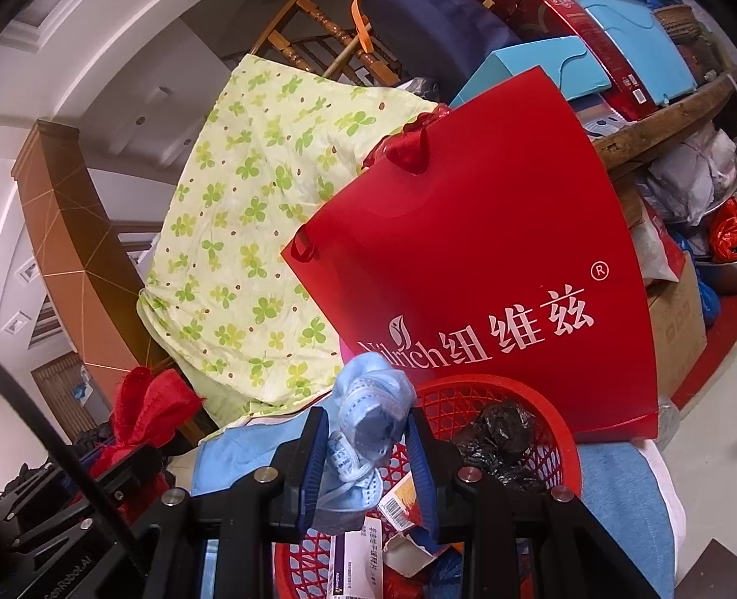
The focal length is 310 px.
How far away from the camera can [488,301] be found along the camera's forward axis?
0.684ft

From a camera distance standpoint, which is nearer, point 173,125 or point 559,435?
point 559,435

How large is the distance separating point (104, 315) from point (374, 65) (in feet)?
5.195

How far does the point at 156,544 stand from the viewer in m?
0.042

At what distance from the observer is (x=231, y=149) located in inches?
43.26

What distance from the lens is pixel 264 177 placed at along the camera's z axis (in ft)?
3.608

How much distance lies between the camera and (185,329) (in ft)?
3.793

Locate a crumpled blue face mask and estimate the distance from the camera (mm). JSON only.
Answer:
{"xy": [372, 415], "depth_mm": 96}

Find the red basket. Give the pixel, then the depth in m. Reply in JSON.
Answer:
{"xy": [555, 431], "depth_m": 0.150}

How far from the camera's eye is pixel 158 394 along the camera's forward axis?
13.0 cm

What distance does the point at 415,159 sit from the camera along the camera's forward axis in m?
0.175

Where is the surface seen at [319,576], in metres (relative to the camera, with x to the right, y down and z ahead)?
(-0.038, 0.218, 0.172)

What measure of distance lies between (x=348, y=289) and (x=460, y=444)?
16.8 cm

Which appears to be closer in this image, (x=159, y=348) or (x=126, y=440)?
(x=126, y=440)

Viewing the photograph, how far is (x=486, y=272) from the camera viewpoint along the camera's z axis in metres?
0.198

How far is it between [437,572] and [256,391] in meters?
0.990

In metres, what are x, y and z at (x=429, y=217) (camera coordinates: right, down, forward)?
(0.040, -0.054, 0.196)

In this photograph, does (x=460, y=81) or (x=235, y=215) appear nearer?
(x=460, y=81)

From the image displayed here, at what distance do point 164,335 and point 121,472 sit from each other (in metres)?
1.257
